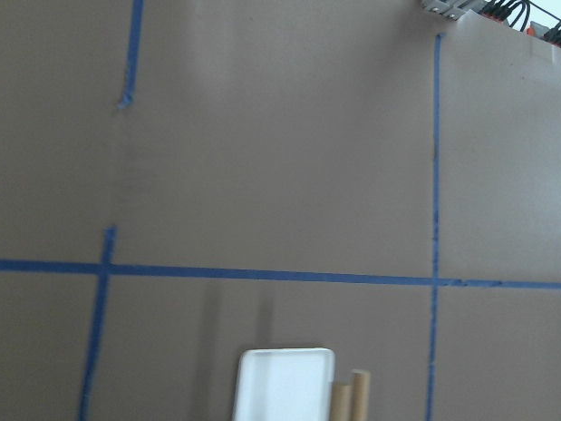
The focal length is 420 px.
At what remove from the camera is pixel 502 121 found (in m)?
0.641

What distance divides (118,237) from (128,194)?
4.1 centimetres

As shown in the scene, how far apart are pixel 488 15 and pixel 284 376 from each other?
0.623m

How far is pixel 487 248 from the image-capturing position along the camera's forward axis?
59.6 centimetres

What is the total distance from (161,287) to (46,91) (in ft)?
0.678

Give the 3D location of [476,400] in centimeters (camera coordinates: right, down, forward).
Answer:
(26.1, 25.3, 55.8)

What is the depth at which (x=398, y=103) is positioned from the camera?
0.556m

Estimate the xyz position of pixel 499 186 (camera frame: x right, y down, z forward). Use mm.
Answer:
(324, -36, 622)

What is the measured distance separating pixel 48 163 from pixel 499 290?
58.6 centimetres

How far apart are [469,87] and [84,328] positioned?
0.587m

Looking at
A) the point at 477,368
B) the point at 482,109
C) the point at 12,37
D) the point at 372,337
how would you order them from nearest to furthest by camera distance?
the point at 12,37, the point at 372,337, the point at 477,368, the point at 482,109

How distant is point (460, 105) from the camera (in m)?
0.606

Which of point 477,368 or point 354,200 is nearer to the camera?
point 354,200

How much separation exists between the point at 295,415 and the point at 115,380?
0.190 m

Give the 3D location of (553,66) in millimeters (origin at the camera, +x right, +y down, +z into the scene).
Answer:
(464, -244, 713)

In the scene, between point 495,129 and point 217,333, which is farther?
point 495,129

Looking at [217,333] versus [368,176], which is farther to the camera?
[368,176]

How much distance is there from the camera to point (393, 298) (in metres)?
0.518

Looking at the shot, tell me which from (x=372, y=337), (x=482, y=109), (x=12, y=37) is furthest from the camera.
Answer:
(x=482, y=109)

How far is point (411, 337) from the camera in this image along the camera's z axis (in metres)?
0.523

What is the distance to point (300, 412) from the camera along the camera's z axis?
44.9 cm

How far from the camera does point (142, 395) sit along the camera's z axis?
0.386 meters

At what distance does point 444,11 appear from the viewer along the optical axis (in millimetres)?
601
